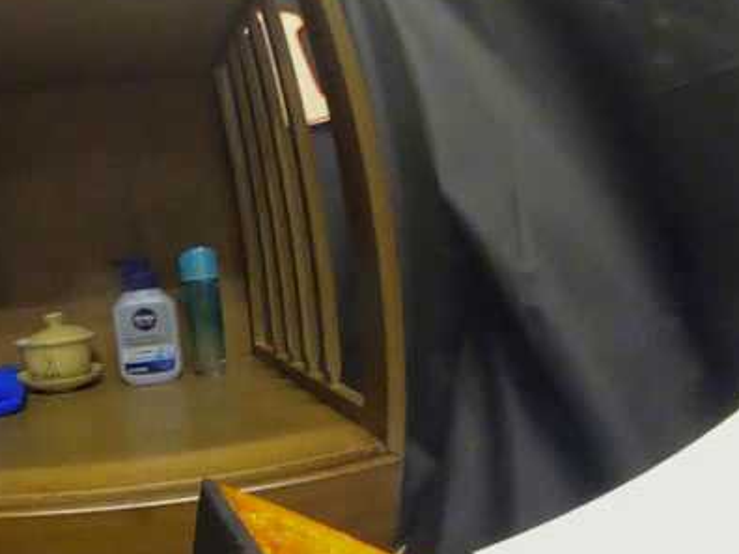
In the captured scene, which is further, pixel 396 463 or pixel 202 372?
pixel 202 372

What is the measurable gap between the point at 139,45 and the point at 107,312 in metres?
0.333

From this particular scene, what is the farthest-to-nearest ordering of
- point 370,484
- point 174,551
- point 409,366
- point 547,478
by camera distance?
point 409,366 > point 547,478 > point 370,484 > point 174,551

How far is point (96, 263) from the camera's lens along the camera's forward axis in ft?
2.039

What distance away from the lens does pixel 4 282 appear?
58.0 centimetres

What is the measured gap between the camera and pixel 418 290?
4.257ft

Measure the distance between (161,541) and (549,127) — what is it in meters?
1.047

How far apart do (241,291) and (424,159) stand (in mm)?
716

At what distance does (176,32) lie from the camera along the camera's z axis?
516mm

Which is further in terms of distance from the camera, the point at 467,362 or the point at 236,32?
the point at 467,362

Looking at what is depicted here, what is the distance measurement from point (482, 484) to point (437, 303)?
423 millimetres

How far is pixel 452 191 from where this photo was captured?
117.7cm

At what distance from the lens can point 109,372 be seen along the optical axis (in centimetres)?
61.4

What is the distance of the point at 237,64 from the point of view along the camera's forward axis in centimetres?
56.3

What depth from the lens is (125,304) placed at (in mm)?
550

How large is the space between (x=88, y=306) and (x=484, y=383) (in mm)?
806

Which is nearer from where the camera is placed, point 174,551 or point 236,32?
point 174,551

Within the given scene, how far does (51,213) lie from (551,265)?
82.2 cm

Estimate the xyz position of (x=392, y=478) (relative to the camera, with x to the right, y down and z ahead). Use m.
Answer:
(0.025, 0.138, 0.366)

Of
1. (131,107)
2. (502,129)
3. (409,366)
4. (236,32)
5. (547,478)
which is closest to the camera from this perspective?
(236,32)

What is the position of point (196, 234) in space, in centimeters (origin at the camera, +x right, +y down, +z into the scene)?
(-19.3, -5.5, 66.5)

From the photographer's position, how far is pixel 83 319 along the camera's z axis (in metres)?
0.616

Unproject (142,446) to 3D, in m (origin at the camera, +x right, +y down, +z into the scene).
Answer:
(-0.146, 0.135, 0.384)
